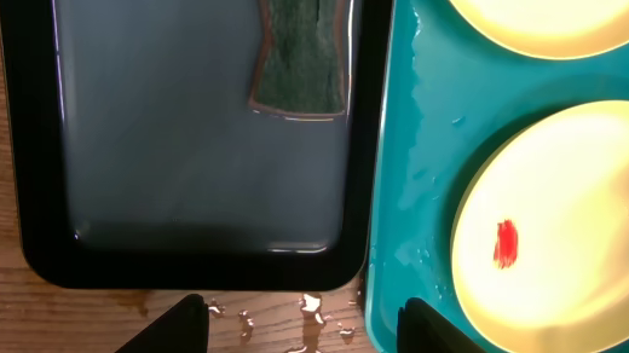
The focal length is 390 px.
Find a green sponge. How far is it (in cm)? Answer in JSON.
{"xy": [299, 87], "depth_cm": 21.4}
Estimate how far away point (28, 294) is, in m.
0.255
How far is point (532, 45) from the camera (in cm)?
24.1
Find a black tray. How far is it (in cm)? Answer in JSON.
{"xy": [149, 254], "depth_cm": 25.0}
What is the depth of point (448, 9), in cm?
23.5
